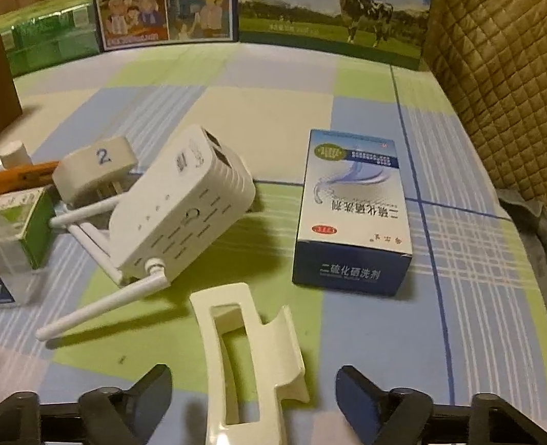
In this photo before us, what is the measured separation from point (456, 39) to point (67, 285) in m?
0.65

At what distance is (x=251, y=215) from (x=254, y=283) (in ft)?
0.20

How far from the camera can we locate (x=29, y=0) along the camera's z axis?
126.2 cm

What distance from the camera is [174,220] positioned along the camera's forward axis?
190mm

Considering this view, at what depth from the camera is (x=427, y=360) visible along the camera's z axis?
0.636 feet

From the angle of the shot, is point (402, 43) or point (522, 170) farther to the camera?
point (522, 170)

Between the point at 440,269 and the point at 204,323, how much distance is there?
6.57 inches

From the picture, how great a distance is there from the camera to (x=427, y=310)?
0.22 meters

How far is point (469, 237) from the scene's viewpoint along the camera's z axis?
26.8cm

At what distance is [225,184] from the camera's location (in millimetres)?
190

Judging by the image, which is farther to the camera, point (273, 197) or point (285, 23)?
point (285, 23)

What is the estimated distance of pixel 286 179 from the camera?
1.004 feet

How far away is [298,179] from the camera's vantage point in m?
0.31

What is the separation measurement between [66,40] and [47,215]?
421mm

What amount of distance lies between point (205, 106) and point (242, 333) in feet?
0.91

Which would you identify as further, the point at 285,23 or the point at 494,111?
the point at 494,111

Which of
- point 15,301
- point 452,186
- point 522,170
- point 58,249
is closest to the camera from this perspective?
point 15,301

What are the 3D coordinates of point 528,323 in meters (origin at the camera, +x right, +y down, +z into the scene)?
(0.174, 0.061, 0.211)

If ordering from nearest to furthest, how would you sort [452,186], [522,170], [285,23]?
[452,186] → [285,23] → [522,170]

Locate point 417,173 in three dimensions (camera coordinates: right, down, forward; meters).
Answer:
(0.127, -0.046, 0.323)

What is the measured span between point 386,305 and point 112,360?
16.3 cm

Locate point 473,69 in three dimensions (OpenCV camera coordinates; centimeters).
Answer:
(33.8, -27.1, 55.2)

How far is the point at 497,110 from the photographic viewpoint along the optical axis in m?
0.60
